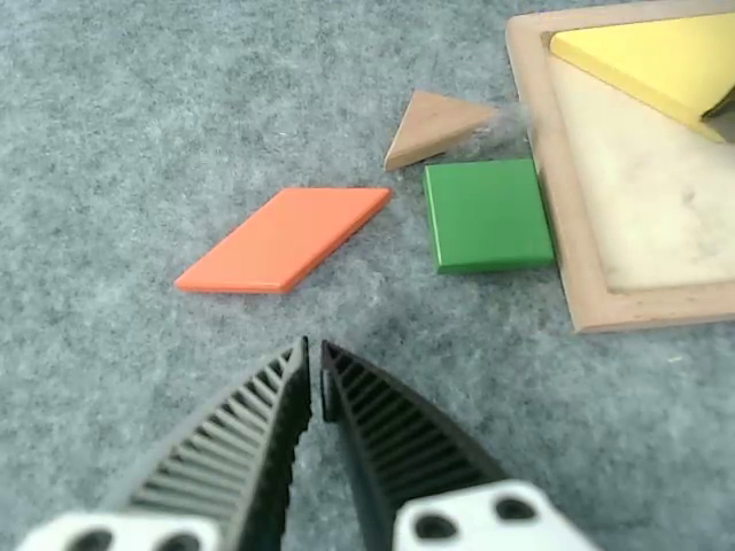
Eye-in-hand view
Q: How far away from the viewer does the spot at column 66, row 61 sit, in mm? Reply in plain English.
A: The depth of the spot at column 66, row 61 is 195 millimetres.
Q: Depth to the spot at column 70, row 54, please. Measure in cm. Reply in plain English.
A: The spot at column 70, row 54 lies at roughly 19.6 centimetres from the camera.
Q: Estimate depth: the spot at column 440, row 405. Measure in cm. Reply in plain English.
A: Along the camera's viewing axis, the spot at column 440, row 405 is 14.5 centimetres out.
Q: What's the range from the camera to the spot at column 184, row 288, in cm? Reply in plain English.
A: Relative to the camera, the spot at column 184, row 288 sits at a depth of 15.7 centimetres.
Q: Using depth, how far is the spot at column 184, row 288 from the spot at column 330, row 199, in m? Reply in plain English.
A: The real-world distance between the spot at column 184, row 288 and the spot at column 330, row 199 is approximately 0.052 metres.
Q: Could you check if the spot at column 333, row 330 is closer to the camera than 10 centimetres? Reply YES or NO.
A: NO
